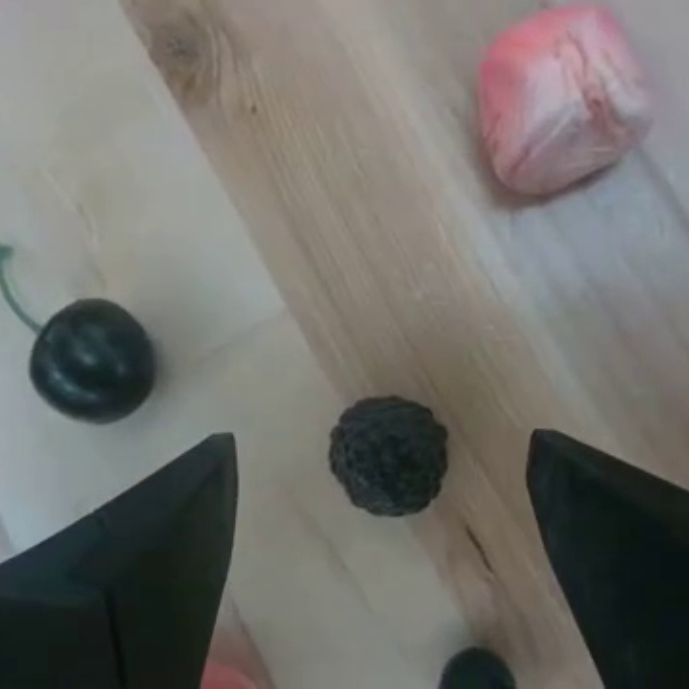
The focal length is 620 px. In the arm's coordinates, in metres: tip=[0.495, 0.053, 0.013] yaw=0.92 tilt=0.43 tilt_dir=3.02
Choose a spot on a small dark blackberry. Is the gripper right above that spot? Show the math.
Small dark blackberry: at (389, 456)
Spot straight below the gripper: (389, 446)
Error right in the image ≈ 0.000 m
Error up in the image ≈ -0.002 m
Image right, in the arm's axes = (cos(yaw), sin(yaw)) = (cos(0.92), sin(0.92)) = (0.606, 0.796)
Image up, in the arm's axes = (-sin(yaw), cos(yaw)) = (-0.796, 0.606)
Move = error right × image right + error up × image up = 0.000 × (0.606, 0.796) + (-0.002) × (-0.796, 0.606) = (0.002, -0.001) m
Goal = tip + move = (0.495, 0.053) + (0.002, -0.001) = (0.497, 0.052) m
Distance to move = √(0.002² + (-0.001)²) = 0.002 m
Lined up (within 0.02 m)? 0.002 < 0.02, so yes
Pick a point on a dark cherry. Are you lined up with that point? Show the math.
Dark cherry: at (94, 358)
Spot straight below the gripper: (389, 446)
Error right in the image ≈ -0.059 m
Error up in the image ≈ 0.016 m
Image right, in the arm's axes = (cos(yaw), sin(yaw)) = (cos(0.92), sin(0.92)) = (0.606, 0.796)
Image up, in the arm's axes = (-sin(yaw), cos(yaw)) = (-0.796, 0.606)
Move = error right × image right + error up × image up = -0.059 × (0.606, 0.796) + 0.016 × (-0.796, 0.606) = (-0.048, -0.037) m
Goal = tip + move = (0.495, 0.053) + (-0.048, -0.037) = (0.447, 0.016) m
Distance to move = √((-0.048)² + (-0.037)²) = 0.061 m
Lined up (within 0.02 m)? 0.061 ≥ 0.02, so no
